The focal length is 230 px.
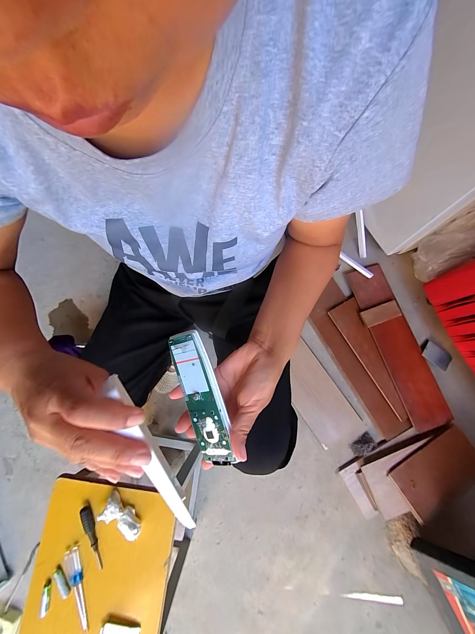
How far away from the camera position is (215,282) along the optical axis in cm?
36.6

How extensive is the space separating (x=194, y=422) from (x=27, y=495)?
42.29 inches

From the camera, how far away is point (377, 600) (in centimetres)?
73.1

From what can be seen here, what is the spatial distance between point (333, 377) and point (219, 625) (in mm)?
851

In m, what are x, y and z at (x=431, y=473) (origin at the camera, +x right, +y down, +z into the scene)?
(0.696, 0.560, 0.833)

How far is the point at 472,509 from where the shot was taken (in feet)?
2.456

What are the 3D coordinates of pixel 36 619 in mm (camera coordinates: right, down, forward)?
(-328, 494, 379)

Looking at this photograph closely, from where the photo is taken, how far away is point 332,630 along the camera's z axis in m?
0.717

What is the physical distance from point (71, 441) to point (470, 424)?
123.5 centimetres

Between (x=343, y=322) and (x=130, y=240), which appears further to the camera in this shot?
(x=343, y=322)

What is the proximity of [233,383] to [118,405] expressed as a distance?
5.93 inches

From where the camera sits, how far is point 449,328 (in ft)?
2.508

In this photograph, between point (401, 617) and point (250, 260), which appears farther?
point (401, 617)

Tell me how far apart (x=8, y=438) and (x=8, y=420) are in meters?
0.068

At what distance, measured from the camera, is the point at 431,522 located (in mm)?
787

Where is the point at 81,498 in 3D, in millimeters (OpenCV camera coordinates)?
(-281, 328, 419)

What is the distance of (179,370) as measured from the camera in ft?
0.903

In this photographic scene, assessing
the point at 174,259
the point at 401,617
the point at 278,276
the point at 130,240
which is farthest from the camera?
the point at 401,617

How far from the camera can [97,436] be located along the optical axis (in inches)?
6.98

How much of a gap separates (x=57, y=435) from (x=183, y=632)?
1.030 m

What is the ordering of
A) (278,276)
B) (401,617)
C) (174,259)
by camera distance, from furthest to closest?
(401,617)
(278,276)
(174,259)

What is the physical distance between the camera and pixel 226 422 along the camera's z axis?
0.858 ft
